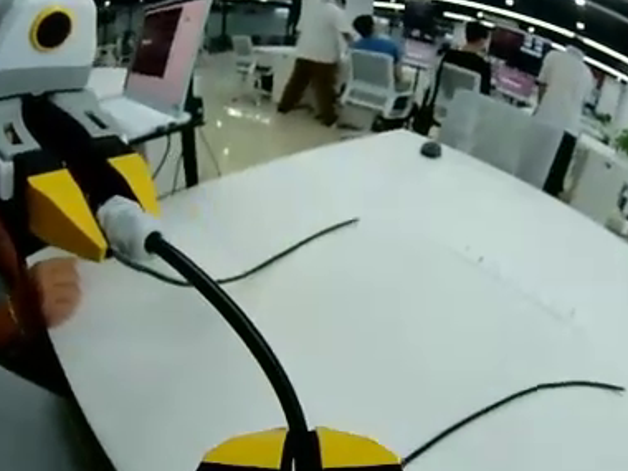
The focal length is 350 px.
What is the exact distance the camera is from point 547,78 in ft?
7.342

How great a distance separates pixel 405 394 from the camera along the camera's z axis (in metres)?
0.341

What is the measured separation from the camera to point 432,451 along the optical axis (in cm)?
28.4

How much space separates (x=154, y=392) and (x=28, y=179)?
0.272m

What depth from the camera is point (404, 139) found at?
112.4 centimetres

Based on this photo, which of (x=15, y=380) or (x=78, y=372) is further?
(x=78, y=372)

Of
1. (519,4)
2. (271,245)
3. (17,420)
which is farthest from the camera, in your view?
(519,4)

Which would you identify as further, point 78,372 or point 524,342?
point 524,342

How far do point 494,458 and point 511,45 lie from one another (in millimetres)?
3577

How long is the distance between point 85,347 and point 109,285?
0.112 m

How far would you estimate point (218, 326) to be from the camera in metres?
0.393

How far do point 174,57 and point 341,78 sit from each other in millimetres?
3070

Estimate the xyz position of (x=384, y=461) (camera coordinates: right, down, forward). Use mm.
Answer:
(20, 59, 76)

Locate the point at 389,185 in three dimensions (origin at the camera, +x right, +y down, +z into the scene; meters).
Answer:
(0.172, -0.114, 0.780)

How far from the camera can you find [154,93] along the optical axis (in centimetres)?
61.7

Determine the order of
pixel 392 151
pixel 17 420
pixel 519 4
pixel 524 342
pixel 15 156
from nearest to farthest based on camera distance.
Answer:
pixel 15 156 → pixel 17 420 → pixel 524 342 → pixel 392 151 → pixel 519 4

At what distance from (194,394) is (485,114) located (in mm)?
1259

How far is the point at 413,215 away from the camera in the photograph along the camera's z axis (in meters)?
0.675

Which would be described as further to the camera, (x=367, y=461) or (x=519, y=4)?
(x=519, y=4)

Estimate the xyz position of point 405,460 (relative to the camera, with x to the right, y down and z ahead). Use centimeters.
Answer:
(9.2, 21.2, 27.5)

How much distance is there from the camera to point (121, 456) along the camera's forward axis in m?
0.237

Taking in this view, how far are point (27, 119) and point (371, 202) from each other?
0.621 metres

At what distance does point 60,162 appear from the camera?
0.128 m
